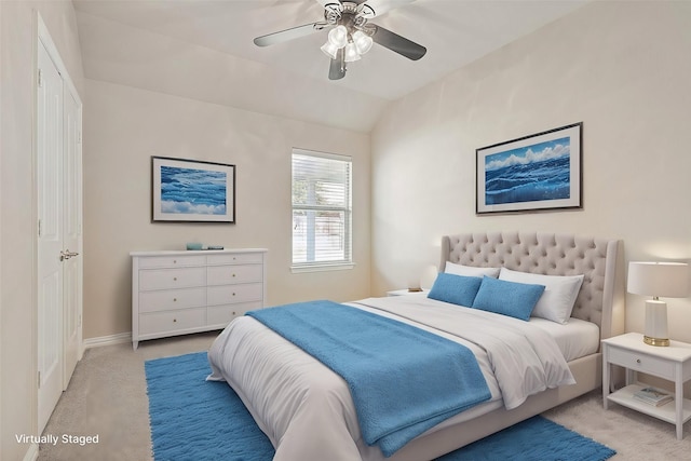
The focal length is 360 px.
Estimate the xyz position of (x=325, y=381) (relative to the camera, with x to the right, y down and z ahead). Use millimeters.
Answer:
(-92, 695, 1641)

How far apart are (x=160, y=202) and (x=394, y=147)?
3.05m

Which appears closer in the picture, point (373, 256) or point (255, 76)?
point (255, 76)

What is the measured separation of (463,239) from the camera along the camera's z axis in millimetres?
3891

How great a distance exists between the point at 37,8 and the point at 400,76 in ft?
11.0

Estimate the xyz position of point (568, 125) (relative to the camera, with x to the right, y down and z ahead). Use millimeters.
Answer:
(1884, -885, 3016)

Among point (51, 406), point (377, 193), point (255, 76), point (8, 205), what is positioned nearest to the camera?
point (8, 205)

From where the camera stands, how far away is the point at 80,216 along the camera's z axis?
330 centimetres

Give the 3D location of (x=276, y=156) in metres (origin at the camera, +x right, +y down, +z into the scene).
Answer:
(-0.91, -0.99, 4.75)

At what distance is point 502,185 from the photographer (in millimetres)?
3551

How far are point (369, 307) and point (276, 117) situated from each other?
2.95m

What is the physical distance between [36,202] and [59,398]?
1495 millimetres

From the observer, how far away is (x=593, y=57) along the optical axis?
9.40ft

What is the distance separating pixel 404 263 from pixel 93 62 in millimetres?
4097

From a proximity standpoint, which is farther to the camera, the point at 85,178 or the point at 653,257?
the point at 85,178

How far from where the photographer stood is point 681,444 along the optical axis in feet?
6.57

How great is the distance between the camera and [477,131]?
3.80 meters

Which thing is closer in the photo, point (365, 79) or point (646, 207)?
point (646, 207)

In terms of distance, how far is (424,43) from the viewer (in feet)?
11.6

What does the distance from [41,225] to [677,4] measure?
4.27 m

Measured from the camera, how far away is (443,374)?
1.82 meters

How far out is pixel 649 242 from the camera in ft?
8.34

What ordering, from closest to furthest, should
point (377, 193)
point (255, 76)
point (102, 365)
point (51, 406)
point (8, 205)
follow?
point (8, 205)
point (51, 406)
point (102, 365)
point (255, 76)
point (377, 193)
